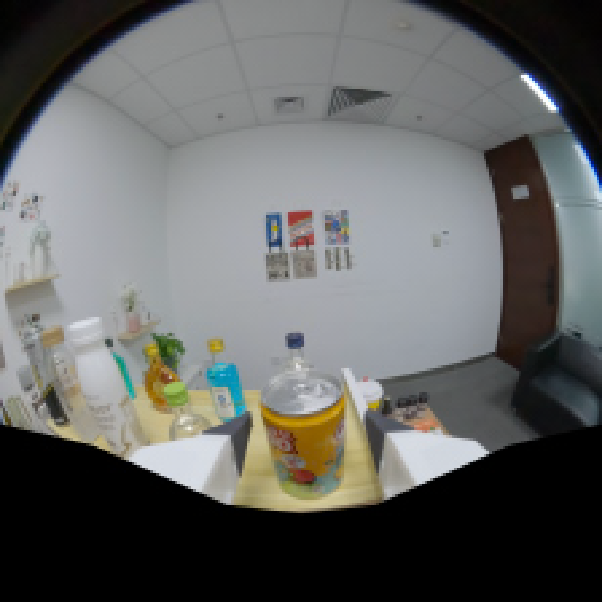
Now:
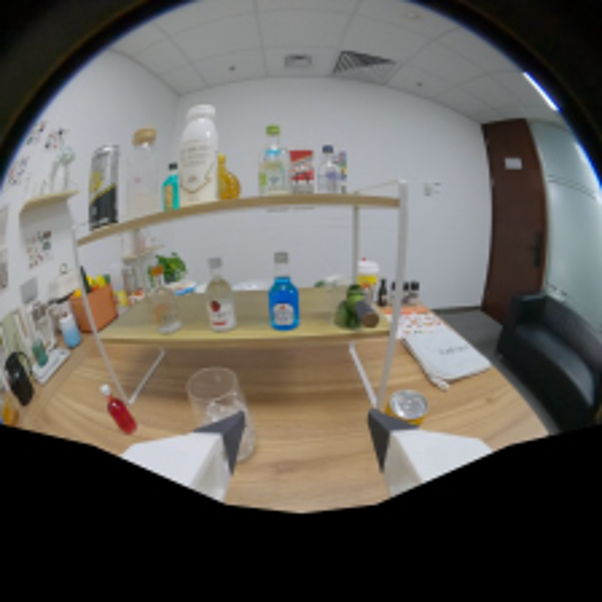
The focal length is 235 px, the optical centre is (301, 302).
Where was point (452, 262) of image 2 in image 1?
[465, 314]
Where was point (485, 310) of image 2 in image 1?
[499, 356]
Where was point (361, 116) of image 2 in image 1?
[361, 166]
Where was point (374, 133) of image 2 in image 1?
[376, 183]
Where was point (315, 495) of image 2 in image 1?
out of view
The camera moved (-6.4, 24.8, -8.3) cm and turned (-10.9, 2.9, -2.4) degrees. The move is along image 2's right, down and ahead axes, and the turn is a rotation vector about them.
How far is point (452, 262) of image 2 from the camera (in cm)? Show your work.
Match in image 1: (465, 314)
Lens distortion: too large to triangulate
Depth: about 217.6 cm
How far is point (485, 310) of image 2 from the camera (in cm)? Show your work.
Match in image 1: (499, 356)
Lens distortion: too large to triangulate
Depth: about 233.1 cm
